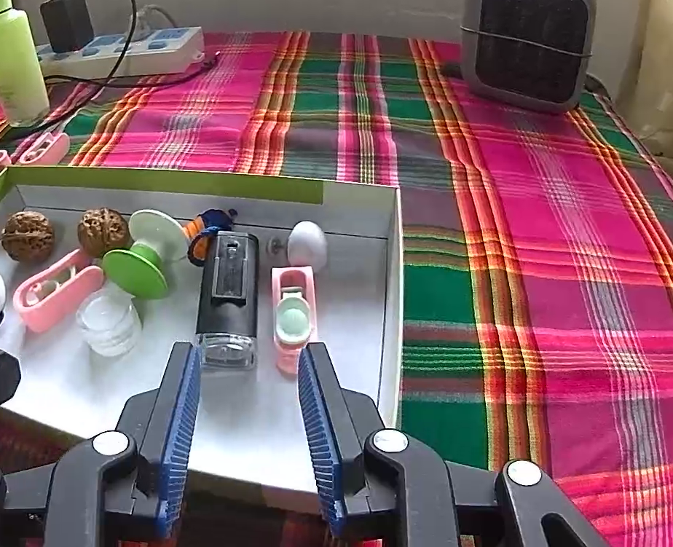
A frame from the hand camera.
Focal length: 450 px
Give the 3D distance separating the spot at [231, 354] and the spot at [242, 500]. Use centimeters. Reply in plain English. Answer: distance from the spot at [231, 354] to the spot at [242, 500] is roughly 5.9 centimeters
Am I right that the spot at [186, 279] is closer to the camera than the spot at [394, 395], or not? (Y/N) Answer: N
What distance separates the spot at [7, 284] from the camera in centimeters? Reply in plain English. Answer: The picture puts the spot at [7, 284] at a depth of 20.2 centimeters.
Straight-line distance, the spot at [302, 447] to the spot at [215, 243] in centimeters? Reply in plain English. Answer: The spot at [302, 447] and the spot at [215, 243] are 10.0 centimeters apart.
Which is the more distant of the spot at [242, 500] and the spot at [231, 354]? Reply in plain English. Answer: Seen from the camera, of the spot at [242, 500] and the spot at [231, 354] the further one is the spot at [231, 354].
Need depth of the spot at [302, 447] from the camera. Use centimeters. Reply in plain English. Answer: Seen from the camera, the spot at [302, 447] lies at a depth of 16.3 centimeters.
